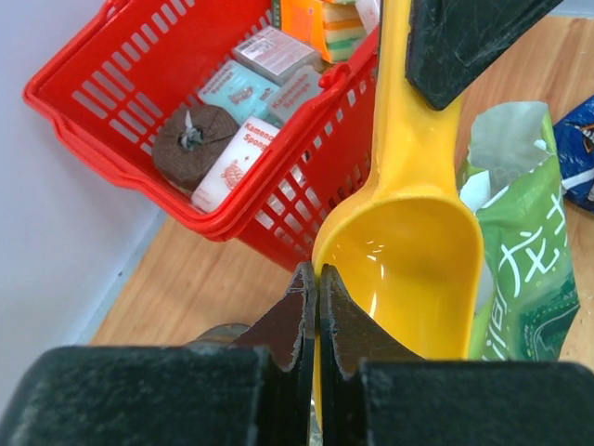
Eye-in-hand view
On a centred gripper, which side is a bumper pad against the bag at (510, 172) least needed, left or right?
Left.
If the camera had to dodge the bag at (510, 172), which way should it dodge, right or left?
Left.
